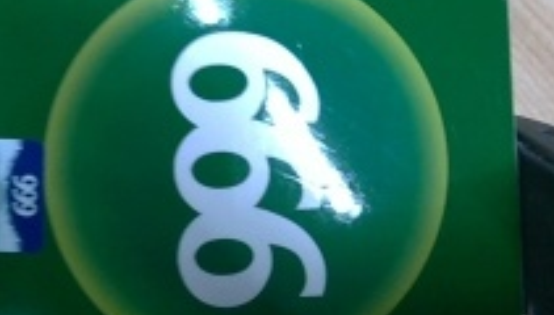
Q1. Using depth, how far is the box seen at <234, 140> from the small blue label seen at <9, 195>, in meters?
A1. 0.032

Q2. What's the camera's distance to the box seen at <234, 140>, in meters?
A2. 0.079

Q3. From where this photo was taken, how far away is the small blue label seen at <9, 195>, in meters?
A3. 0.075

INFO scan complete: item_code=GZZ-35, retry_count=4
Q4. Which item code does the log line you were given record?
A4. GZZ-35

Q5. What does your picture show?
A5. It shows a close-up of a shiny green box-like surface with large white digits inside a circle edged in yellow.

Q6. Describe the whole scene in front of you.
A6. I see a glossy green surface, like the face of a box, filling most of the view, with large white digits turned sideways inside a yellow-edged circle. Bright reflections cover part of the surface, and a small blue and white label is at the left edge. On the right, there is a strip of light brown surface and something dark.

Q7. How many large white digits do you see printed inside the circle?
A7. There are three large white digits inside the circle.

